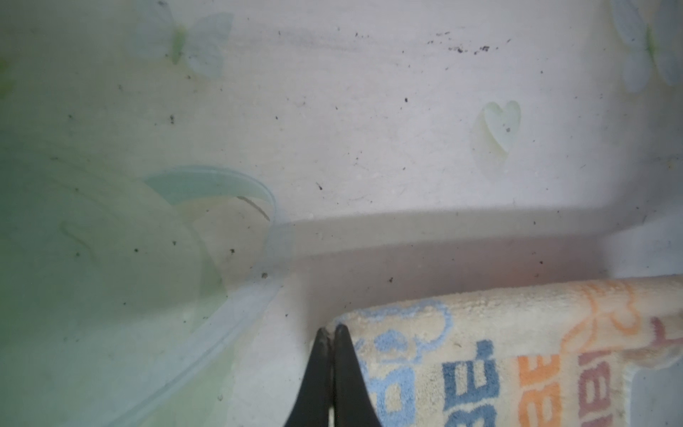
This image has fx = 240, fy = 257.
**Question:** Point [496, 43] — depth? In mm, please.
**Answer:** 161 millimetres.

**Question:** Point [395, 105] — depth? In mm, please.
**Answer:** 140 millimetres.

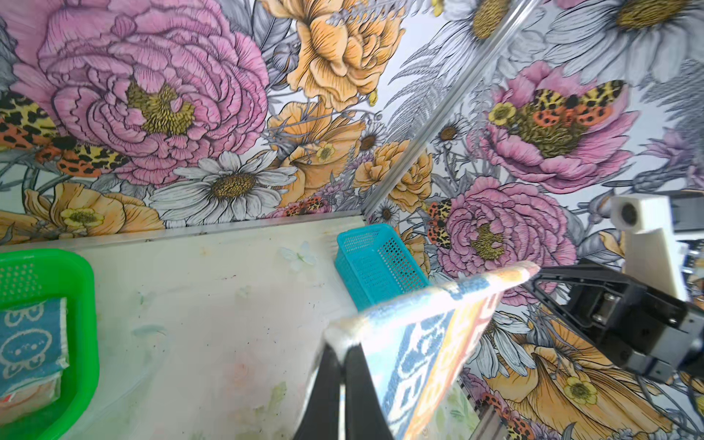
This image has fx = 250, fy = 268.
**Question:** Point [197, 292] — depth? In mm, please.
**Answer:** 552 millimetres.

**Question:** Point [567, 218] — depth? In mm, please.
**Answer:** 594 millimetres.

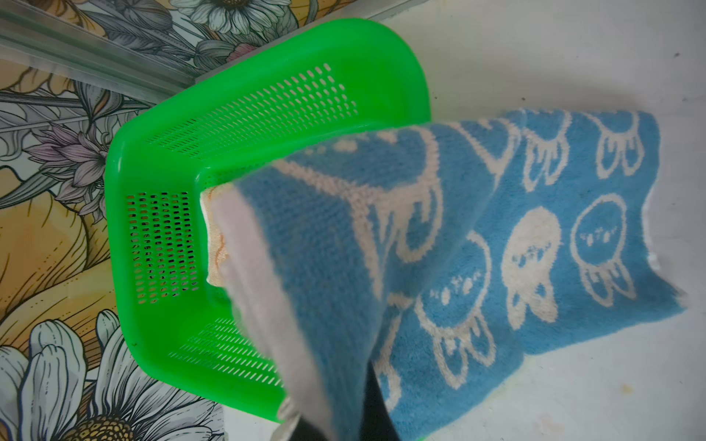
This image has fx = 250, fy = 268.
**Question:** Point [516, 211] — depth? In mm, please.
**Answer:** 130 millimetres.

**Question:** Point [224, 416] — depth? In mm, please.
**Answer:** 375 millimetres.

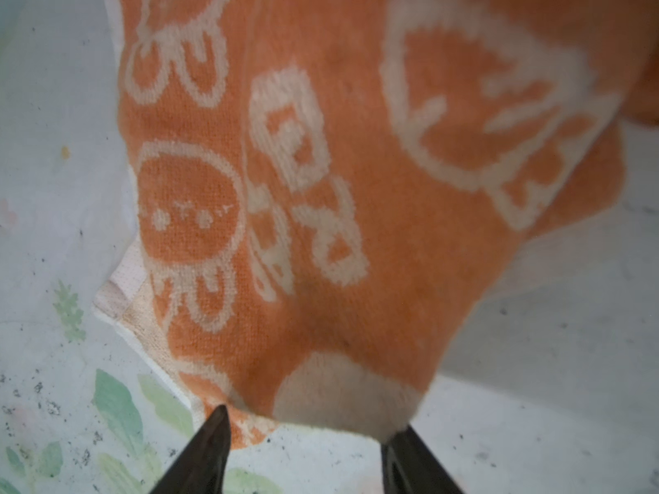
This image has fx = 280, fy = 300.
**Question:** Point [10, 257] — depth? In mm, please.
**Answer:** 150 millimetres.

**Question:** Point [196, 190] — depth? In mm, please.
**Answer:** 94 millimetres.

